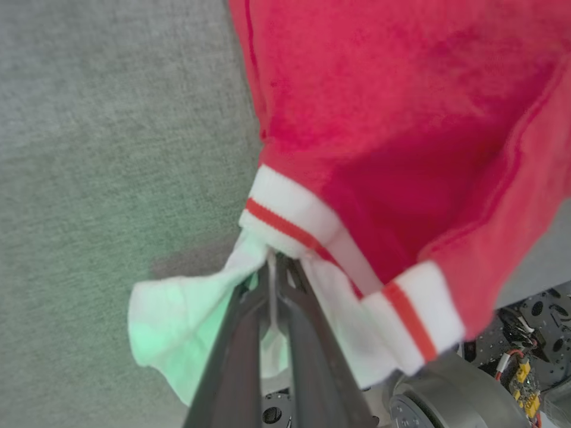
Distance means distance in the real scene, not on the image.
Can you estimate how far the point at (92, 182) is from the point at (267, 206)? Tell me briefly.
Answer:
Roughly 59 mm in a straight line.
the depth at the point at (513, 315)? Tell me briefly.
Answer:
Roughly 455 mm from the viewpoint.
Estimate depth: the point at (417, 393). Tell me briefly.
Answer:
I'd estimate 359 mm.
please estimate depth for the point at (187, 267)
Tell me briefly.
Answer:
Roughly 111 mm.
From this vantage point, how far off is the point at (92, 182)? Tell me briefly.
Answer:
It's 94 mm away.
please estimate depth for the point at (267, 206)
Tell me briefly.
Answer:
96 mm or so.
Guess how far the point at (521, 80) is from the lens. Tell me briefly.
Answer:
107 mm, roughly.
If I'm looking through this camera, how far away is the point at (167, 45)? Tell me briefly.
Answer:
Looks like 83 mm.
